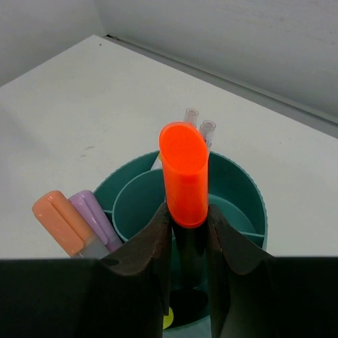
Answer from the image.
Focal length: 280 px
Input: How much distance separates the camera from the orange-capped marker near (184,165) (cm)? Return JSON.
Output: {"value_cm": 8.6}
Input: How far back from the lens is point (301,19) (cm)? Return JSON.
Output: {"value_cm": 34.8}
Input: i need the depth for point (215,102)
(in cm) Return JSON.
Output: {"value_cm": 42.9}
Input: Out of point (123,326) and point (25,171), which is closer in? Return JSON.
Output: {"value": "point (123,326)"}
